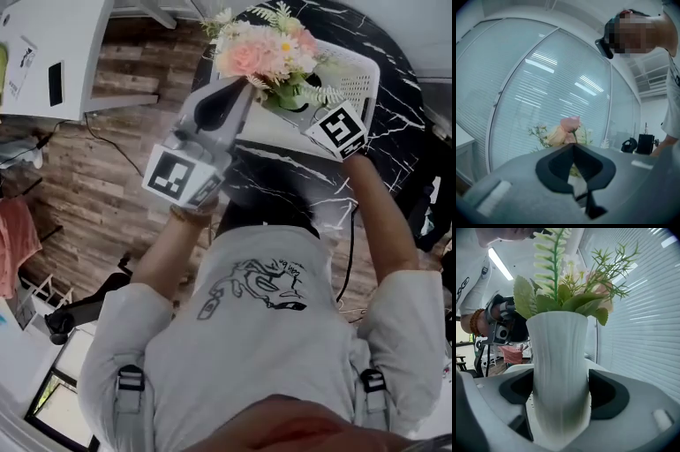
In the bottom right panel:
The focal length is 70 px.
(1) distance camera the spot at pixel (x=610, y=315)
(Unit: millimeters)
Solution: That's 436 mm.
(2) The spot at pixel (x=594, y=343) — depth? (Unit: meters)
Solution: Maybe 0.656 m.
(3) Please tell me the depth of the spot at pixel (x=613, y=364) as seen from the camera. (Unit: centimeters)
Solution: 44.1 cm or so.
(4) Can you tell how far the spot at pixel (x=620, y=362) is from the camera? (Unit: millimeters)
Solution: The camera is 372 mm from the spot at pixel (x=620, y=362).
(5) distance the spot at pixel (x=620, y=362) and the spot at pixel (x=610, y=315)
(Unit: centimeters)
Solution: Around 34.0 cm, point to point.
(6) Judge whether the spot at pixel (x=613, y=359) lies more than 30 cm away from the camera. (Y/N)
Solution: Y
